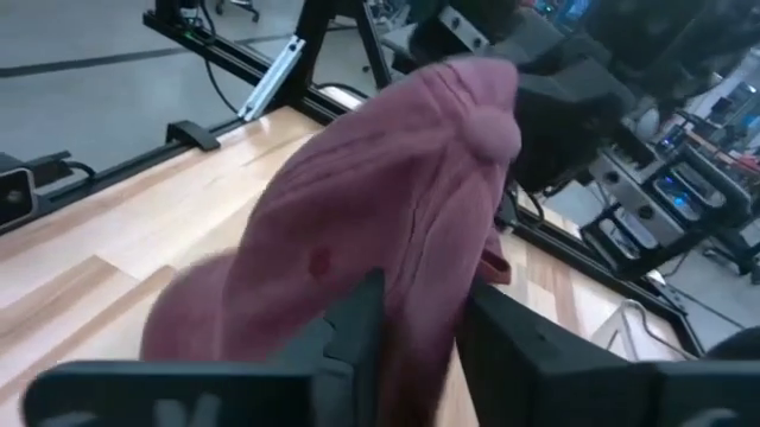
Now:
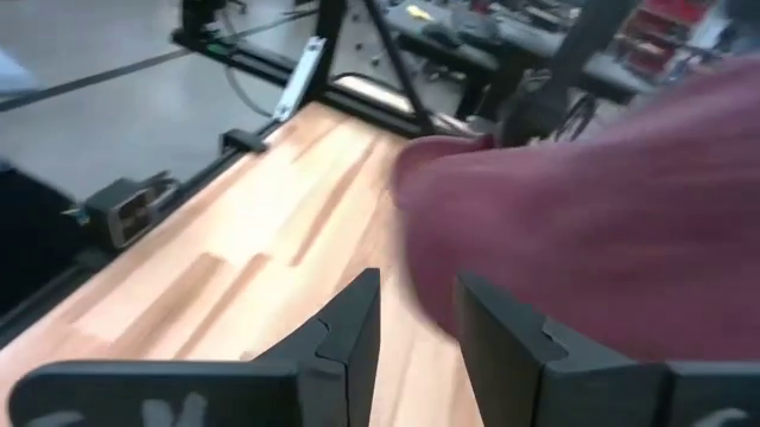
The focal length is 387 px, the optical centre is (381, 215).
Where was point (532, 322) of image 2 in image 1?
on the gripper
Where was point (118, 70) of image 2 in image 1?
[115, 58]
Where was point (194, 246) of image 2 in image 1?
[86, 244]
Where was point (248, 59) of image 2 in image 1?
[226, 53]
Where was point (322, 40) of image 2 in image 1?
[301, 42]
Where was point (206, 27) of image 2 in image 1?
[182, 12]
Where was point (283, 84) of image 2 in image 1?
[257, 83]
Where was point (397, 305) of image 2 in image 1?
hidden
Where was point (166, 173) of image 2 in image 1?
[68, 155]
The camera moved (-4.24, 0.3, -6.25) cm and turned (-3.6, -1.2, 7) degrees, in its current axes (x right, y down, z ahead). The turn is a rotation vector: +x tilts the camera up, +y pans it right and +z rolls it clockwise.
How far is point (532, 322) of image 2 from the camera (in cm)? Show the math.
Match in image 1: it moves with the camera, so can't triangulate
Estimated depth: about 7.2 cm
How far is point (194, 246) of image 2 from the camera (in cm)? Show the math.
Match in image 1: (86, 244)
Lens distortion: small
Corrected for the turn = (86, 244) rotated by (3.6, 1.2, -7) degrees = (104, 254)
Shift in x = 104 - 194 = -90 px
Pixels from centre = 104 - 381 = -277 px
Depth = (focal length * move right - pixels from centre * move ahead) / shift = (387 * (-4.24) - (-277) * (-6.25)) / (-90) = (-1640.88 - 1731.25) / (-90) = -3372.13 / (-90) = 37.5 cm
